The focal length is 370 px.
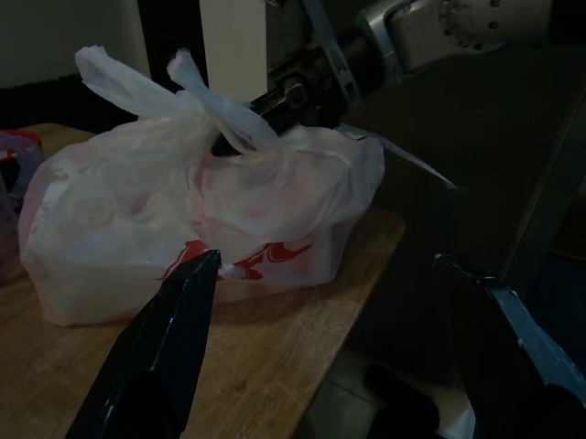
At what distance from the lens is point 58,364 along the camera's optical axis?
244mm

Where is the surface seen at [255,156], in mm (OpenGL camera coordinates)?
(-28, 43, -258)

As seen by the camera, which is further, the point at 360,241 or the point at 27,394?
the point at 360,241

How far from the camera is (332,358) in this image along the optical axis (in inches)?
9.66

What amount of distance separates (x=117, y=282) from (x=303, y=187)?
0.141 m

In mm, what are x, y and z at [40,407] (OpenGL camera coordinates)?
(-150, -111, -218)

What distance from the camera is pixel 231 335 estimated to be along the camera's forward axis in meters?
0.264

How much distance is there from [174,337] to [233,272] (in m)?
0.183

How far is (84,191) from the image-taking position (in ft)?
0.851

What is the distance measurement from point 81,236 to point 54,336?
8.0 centimetres

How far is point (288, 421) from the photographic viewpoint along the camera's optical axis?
209mm

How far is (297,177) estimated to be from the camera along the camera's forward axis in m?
0.258

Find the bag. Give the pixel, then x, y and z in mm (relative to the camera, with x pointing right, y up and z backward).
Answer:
(191, 219), at (-73, -1, -260)

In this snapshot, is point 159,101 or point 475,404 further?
point 159,101

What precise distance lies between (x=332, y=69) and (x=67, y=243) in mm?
216

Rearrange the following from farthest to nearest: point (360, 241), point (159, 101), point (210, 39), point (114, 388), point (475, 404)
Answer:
point (210, 39)
point (360, 241)
point (159, 101)
point (475, 404)
point (114, 388)

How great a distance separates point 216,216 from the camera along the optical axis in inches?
9.99

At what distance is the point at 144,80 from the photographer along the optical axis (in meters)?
0.282
